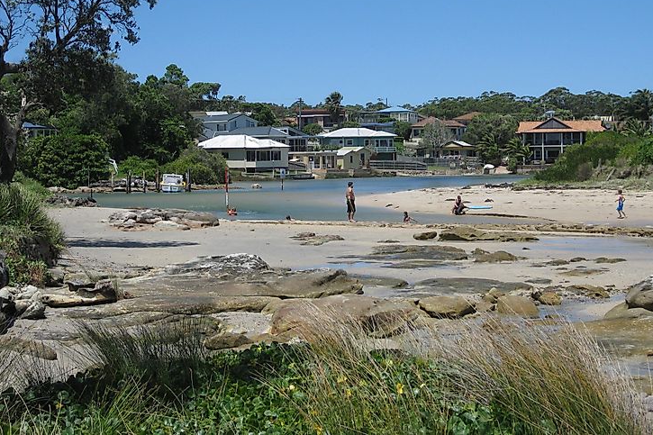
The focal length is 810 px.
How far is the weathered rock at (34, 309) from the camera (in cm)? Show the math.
Opposite edges: (20, 315), (45, 315)
Real span ≈ 35.1 cm
Span in the image = 45 − 20 = 25 px
Depth = focal length × real span / span in the image = 810 × 35.1 / 25 = 1137.2 cm
